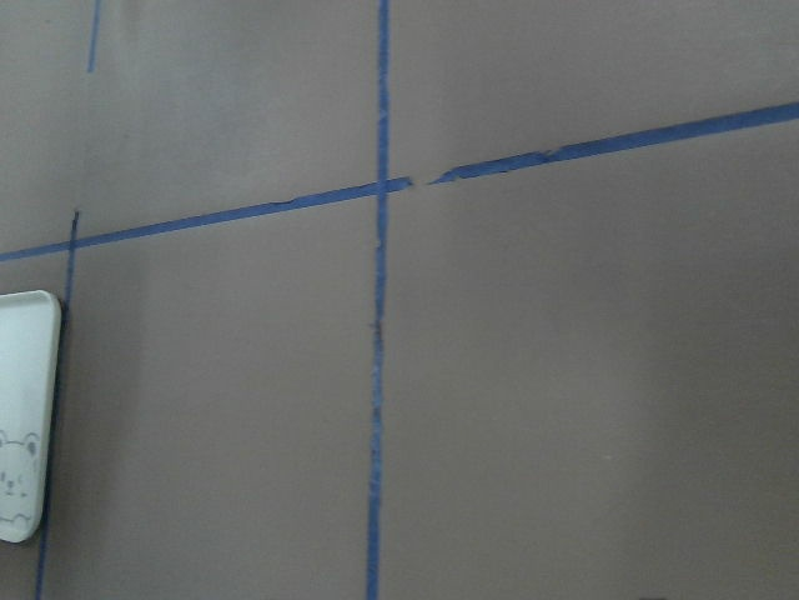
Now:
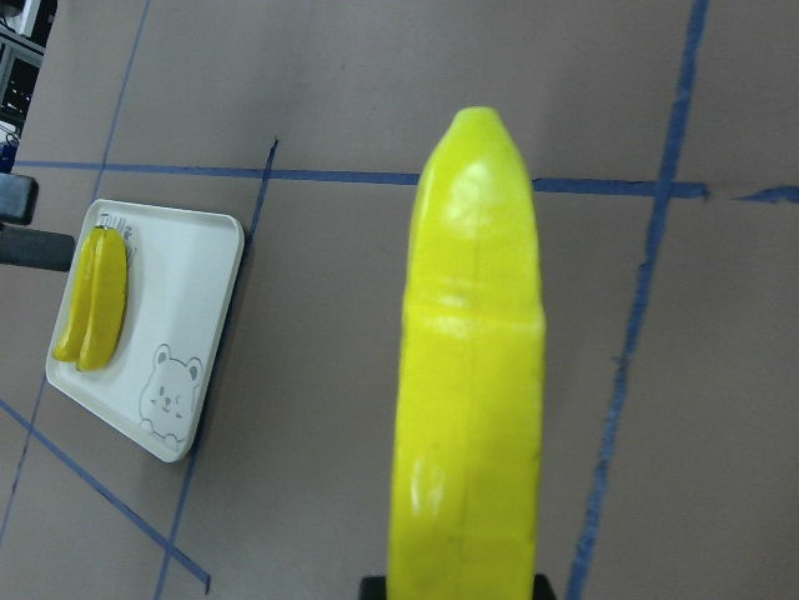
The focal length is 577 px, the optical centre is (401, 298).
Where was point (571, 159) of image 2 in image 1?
[315, 178]
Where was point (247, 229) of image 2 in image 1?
[62, 299]
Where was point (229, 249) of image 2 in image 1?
[45, 322]
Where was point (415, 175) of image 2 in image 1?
[200, 217]
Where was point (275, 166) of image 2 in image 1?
[79, 236]
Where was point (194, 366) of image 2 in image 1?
[31, 442]
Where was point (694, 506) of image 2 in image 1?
[444, 422]
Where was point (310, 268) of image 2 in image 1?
[125, 319]
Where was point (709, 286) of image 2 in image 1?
[423, 253]
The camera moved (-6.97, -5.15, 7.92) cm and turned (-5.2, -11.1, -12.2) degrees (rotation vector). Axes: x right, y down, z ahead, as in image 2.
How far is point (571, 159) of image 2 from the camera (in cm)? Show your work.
In image 1: (315, 178)
Lens distortion: small
With the camera's turn undone = (315, 178) rotated by (5.2, 11.1, 12.2) degrees = (459, 119)
Disparity in x = 459 - 571 = -112 px
Pixels from centre = 459 - 401 = 58 px
Depth = (focal length * move right - pixels from centre * move ahead) / disparity = (577 * (-6.97) - 58 * 7.92) / (-112) = (-4021.69 - 459.36) / (-112) = -4481.05 / (-112) = 40.0 cm
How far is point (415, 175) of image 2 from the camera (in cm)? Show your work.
In image 1: (200, 217)
Lens distortion: small
With the camera's turn undone = (200, 217) rotated by (5.2, 11.1, 12.2) degrees = (342, 139)
Disparity in x = 342 - 415 = -73 px
Pixels from centre = 342 - 401 = -59 px
Depth = (focal length * move right - pixels from centre * move ahead) / disparity = (577 * (-6.97) - (-59) * 7.92) / (-73) = (-4021.69 - (-467.28)) / (-73) = -3554.41 / (-73) = 48.7 cm
